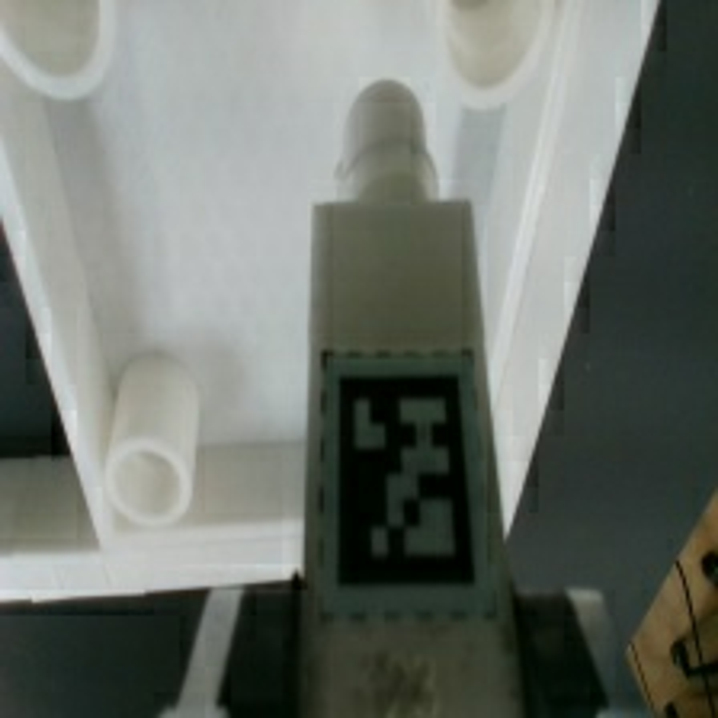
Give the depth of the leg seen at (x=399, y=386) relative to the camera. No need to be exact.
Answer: 83 millimetres, roughly.
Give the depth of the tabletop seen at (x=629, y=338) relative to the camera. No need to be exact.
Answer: 238 millimetres, roughly.
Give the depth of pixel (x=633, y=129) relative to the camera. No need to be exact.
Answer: 191 millimetres, roughly.
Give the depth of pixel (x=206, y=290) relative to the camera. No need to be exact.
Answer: 197 millimetres, roughly.
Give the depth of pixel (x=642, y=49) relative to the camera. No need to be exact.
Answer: 151 millimetres, roughly.
